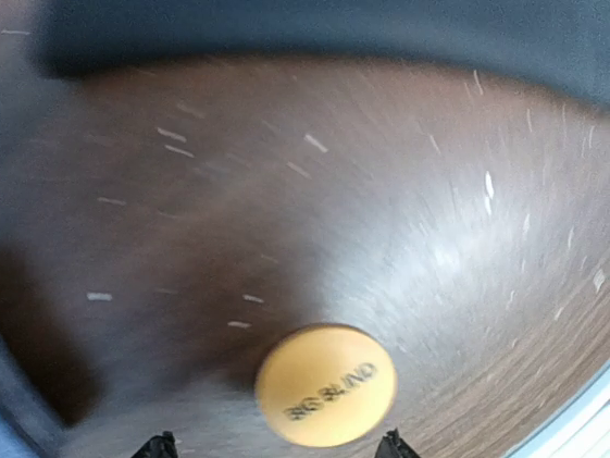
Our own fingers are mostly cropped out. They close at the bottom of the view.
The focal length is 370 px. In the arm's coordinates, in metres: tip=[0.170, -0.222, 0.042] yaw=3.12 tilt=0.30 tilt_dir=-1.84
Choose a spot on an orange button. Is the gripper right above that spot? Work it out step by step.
Orange button: pixel (325, 387)
Where the gripper would land: (270, 405)
Offset right in the image ≈ 0.019 m
Offset up in the image ≈ 0.007 m
Image right, in the arm's axes = (cos(yaw), sin(yaw)) = (cos(3.12), sin(3.12)) = (-1.000, 0.022)
Image up, in the arm's axes = (-sin(yaw), cos(yaw)) = (-0.022, -1.000)
Move = offset right × image right + offset up × image up = 0.019 × (-1.000, 0.022) + 0.007 × (-0.022, -1.000) = (-0.019, -0.007) m
Goal = tip + move = (0.170, -0.222) + (-0.019, -0.007) = (0.151, -0.229) m
Distance to move = √((-0.019)² + (-0.007)²) = 0.02025 m
Lined up (within 0.02 m)? 0.02025 ≥ 0.02, so no
